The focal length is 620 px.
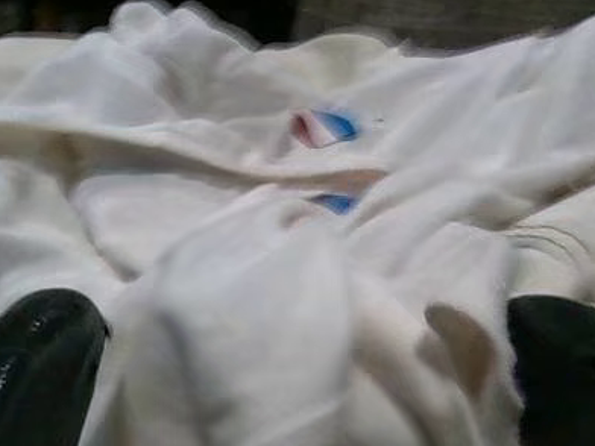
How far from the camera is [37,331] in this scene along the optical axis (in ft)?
0.258

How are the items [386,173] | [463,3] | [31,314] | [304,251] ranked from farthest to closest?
[463,3], [386,173], [304,251], [31,314]

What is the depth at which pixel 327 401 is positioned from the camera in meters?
0.092

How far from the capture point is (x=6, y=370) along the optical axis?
0.068m

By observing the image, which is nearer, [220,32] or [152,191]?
[152,191]

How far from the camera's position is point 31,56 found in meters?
0.293

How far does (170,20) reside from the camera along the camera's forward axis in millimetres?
300

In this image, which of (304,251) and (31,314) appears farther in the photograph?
(304,251)

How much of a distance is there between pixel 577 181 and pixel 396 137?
0.578 feet

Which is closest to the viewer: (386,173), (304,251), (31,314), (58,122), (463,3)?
(31,314)

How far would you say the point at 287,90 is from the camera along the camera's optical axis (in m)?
0.320

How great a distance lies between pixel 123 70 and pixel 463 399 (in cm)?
21.5

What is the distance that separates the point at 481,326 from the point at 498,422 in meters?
0.015

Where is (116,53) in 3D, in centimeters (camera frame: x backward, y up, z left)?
(-26.7, 7.3, 7.9)

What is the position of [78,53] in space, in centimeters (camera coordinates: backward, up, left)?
(-25.9, 7.1, 9.3)

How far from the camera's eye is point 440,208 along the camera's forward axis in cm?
14.5

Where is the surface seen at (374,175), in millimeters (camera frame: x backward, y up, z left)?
(-285, 21, -34)

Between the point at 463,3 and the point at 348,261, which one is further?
the point at 463,3

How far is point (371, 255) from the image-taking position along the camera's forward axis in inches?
4.99

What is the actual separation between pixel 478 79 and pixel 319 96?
0.091 m

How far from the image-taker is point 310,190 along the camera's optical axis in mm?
270

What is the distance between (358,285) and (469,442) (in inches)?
1.24
